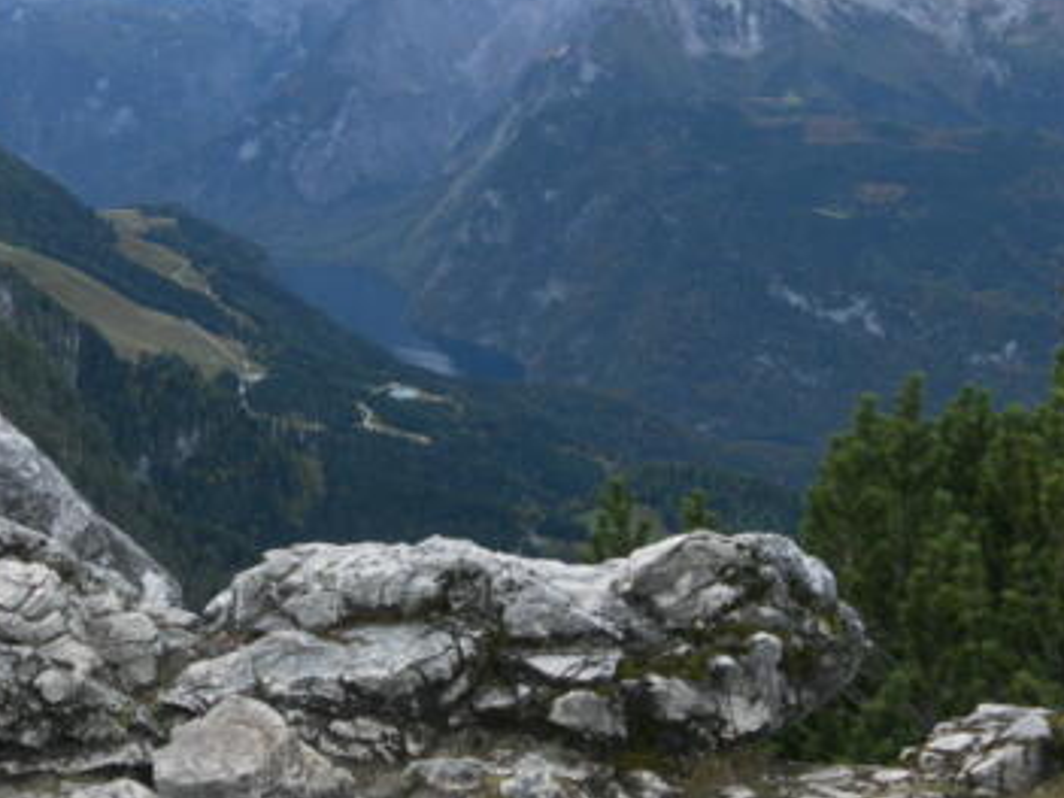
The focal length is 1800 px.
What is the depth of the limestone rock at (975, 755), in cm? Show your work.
Edges: (913, 752), (1051, 751)
Physical size ≈ 30.9 cm
Apparent size = √((1051 - 913)² + (752 - 751)²) = 138 px
Distance = focal length · physical size / apparent size = 1800 · 30.9 / 138 = 403.0 cm
